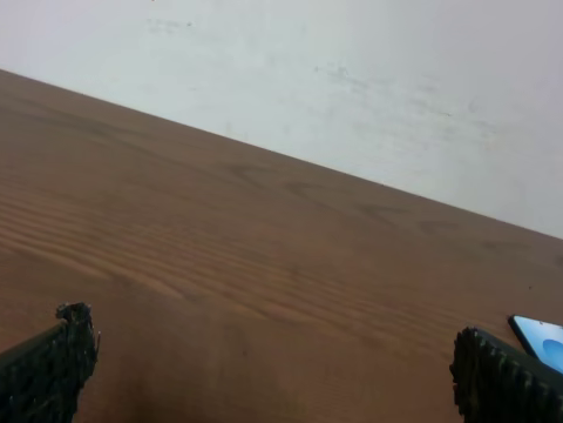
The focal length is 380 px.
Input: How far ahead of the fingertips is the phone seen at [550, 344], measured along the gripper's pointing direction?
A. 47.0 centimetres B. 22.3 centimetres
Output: B
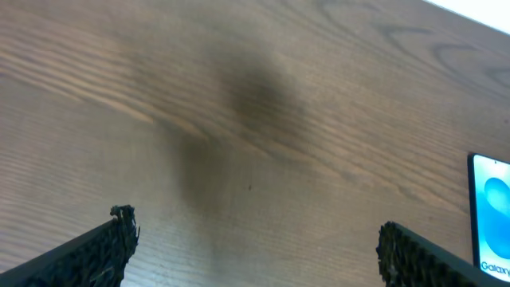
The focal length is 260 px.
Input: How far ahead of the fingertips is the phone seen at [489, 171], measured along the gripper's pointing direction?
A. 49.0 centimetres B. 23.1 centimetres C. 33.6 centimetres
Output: B
